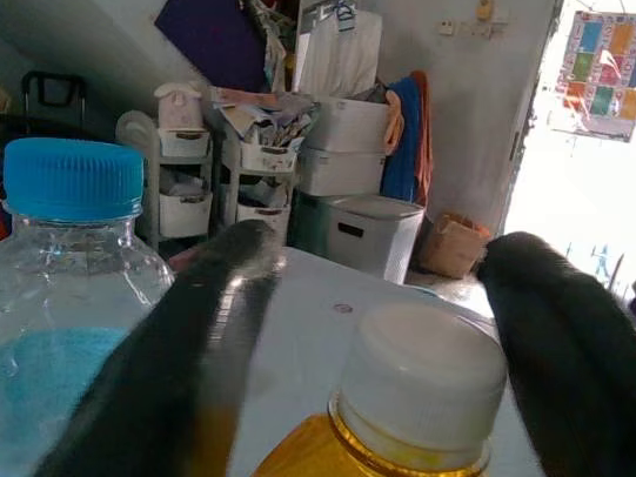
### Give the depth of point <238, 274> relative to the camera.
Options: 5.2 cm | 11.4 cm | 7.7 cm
7.7 cm

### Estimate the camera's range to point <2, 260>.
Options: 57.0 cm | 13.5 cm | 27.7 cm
13.5 cm

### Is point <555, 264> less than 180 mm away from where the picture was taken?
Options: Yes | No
Yes

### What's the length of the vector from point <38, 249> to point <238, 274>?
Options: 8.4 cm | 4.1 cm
8.4 cm

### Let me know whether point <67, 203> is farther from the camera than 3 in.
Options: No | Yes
Yes

